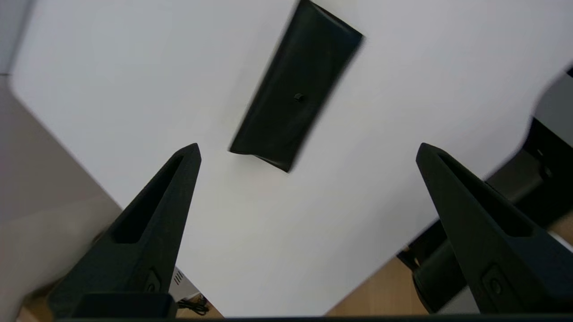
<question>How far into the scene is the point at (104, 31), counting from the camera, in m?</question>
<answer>0.388</answer>
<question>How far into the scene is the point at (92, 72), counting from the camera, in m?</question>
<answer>0.408</answer>
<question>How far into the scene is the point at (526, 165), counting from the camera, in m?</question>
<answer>0.336</answer>
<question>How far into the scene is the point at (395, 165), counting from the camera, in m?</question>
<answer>0.295</answer>
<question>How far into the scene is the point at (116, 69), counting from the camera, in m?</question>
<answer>0.392</answer>
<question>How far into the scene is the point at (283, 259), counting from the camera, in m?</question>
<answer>0.358</answer>
